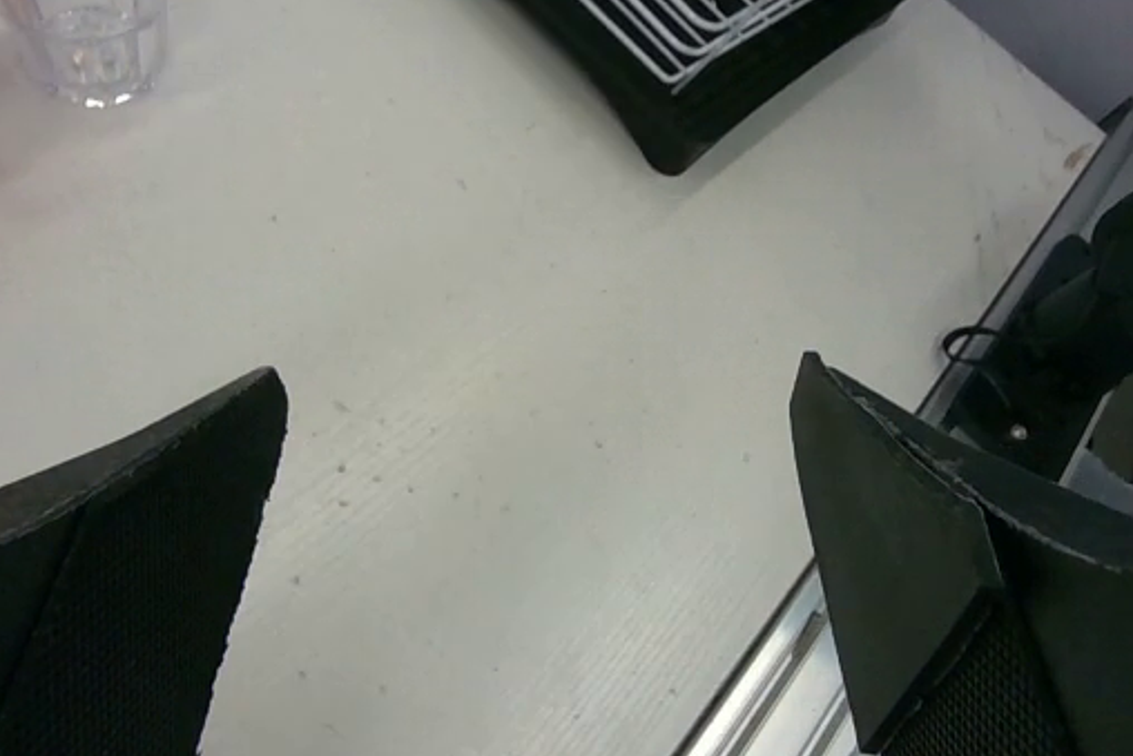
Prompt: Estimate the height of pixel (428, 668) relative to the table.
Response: 0 centimeters.

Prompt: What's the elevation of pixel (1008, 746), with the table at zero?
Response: 31 centimeters.

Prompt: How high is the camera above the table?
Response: 39 centimeters.

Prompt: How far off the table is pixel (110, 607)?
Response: 28 centimeters.

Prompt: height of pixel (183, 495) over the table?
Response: 27 centimeters.

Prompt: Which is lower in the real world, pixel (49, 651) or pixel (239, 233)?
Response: Pixel (239, 233).

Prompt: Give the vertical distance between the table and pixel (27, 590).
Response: 29 centimeters.

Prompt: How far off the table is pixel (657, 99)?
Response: 4 centimeters.

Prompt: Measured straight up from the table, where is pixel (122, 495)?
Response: 28 centimeters.

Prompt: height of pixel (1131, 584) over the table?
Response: 34 centimeters.

